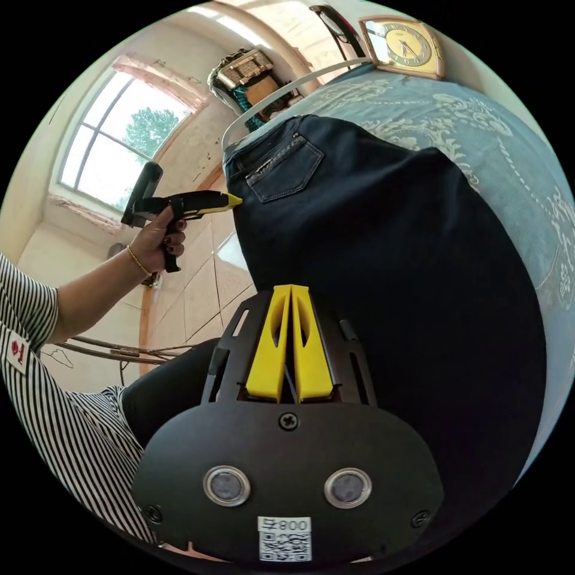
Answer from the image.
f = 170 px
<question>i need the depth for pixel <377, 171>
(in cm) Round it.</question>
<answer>Pixel <377, 171> sits about 23 cm away.</answer>
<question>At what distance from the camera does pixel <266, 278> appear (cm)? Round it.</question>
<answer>It's roughly 31 cm from the lens.</answer>
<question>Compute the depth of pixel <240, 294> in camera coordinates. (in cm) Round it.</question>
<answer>Looks like 150 cm.</answer>
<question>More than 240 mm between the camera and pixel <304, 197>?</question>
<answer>Yes.</answer>
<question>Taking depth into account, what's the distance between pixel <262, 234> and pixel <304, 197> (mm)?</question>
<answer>The distance is about 116 mm.</answer>
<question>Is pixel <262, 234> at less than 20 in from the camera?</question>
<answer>Yes.</answer>
